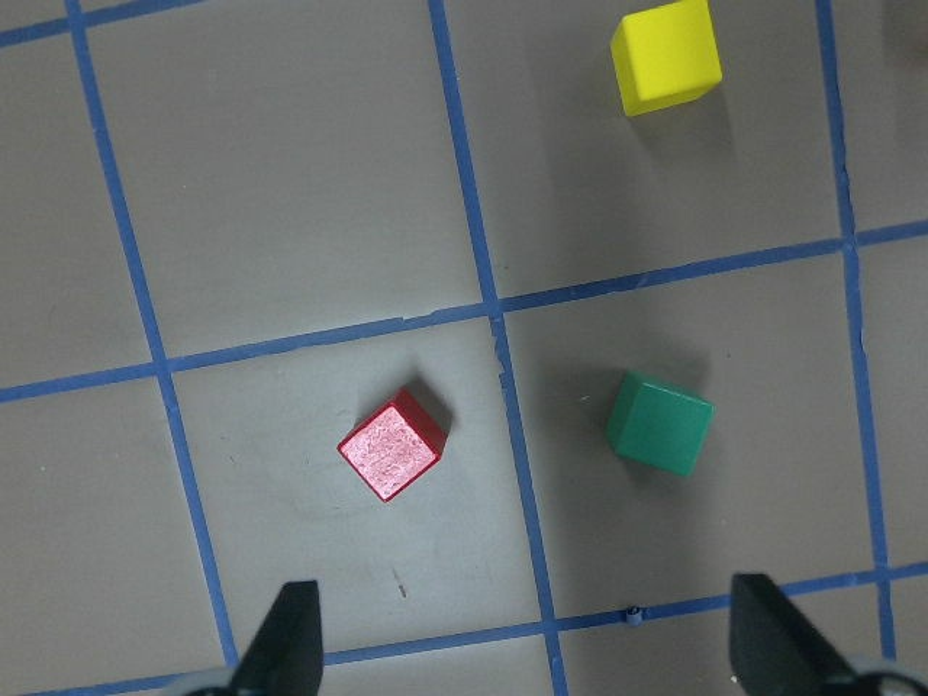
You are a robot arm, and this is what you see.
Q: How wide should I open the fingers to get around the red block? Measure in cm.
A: 6.3 cm.
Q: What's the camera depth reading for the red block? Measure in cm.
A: 42.0 cm.
